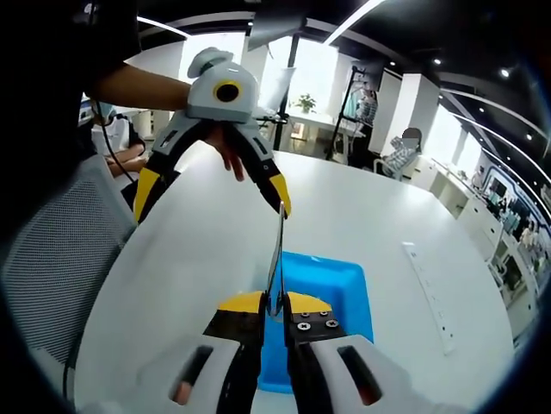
Looking at the spot at x=295, y=80 and the spot at x=208, y=147, the camera sits closer to the spot at x=208, y=147.
In camera coordinates, the spot at x=183, y=280 has a depth of 216 mm.
The distance between the lens and the spot at x=262, y=279 is 247 mm.
